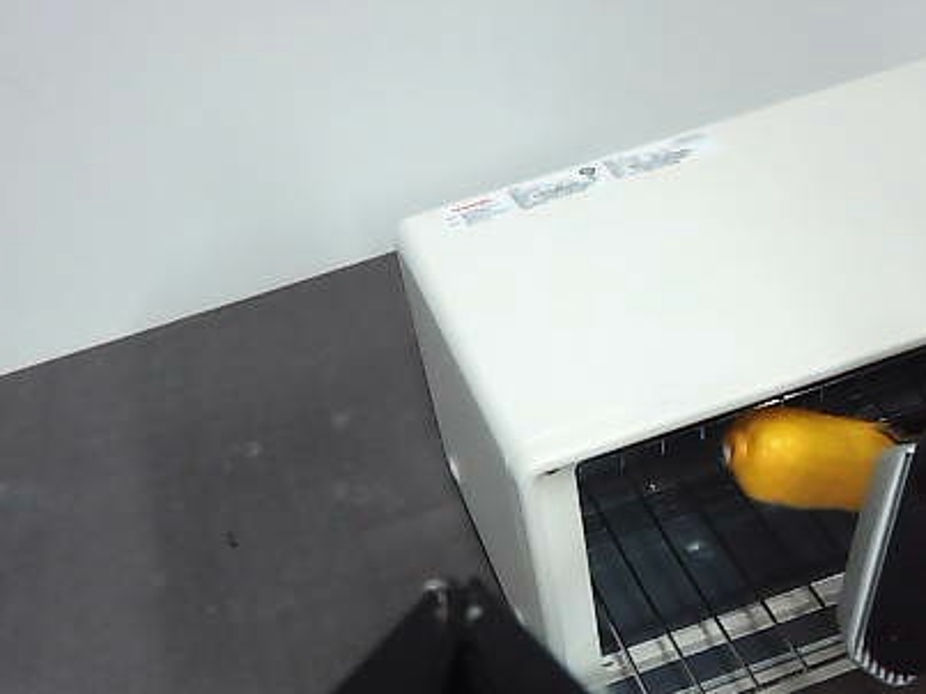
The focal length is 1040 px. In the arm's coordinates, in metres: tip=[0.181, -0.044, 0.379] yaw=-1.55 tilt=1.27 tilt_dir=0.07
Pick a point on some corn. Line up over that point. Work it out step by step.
Corn: at (807, 458)
Going straight down, the gripper lands: below the picture
Error right in the picture: about 0.100 m
Error up in the picture: about 0.214 m
Picture right, in the arm's axes = (cos(yaw), sin(yaw)) = (cos(-1.55), sin(-1.55)) = (0.021, -1.000)
Picture up, in the arm's axes = (-sin(yaw), cos(yaw)) = (1.000, 0.021)
Move = error right * picture right + error up * picture up = 0.100 * (0.021, -1.000) + 0.214 * (1.000, 0.021) = (0.216, -0.096) m
Goal = tip + move = (0.181, -0.044) + (0.216, -0.096) = (0.397, -0.140) m
Length of the move = sqrt(0.216^2 + (-0.096)^2) = 0.236 m
Lined up before the move (within 0.02 m)? 0.236 >= 0.02, so no
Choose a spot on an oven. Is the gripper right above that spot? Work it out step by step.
Oven: at (741, 265)
Going straight down, the gripper lands: below the picture
Error right in the picture: about 0.098 m
Error up in the picture: about 0.315 m
Picture right, in the arm's axes = (cos(yaw), sin(yaw)) = (cos(-1.55), sin(-1.55)) = (0.021, -1.000)
Picture up, in the arm's axes = (-sin(yaw), cos(yaw)) = (1.000, 0.021)
Move = error right * picture right + error up * picture up = 0.098 * (0.021, -1.000) + 0.315 * (1.000, 0.021) = (0.317, -0.091) m
Goal = tip + move = (0.181, -0.044) + (0.317, -0.091) = (0.498, -0.135) m
Length of the move = sqrt(0.317^2 + (-0.091)^2) = 0.330 m
Lined up (within 0.02 m)? 0.330 >= 0.02, so no
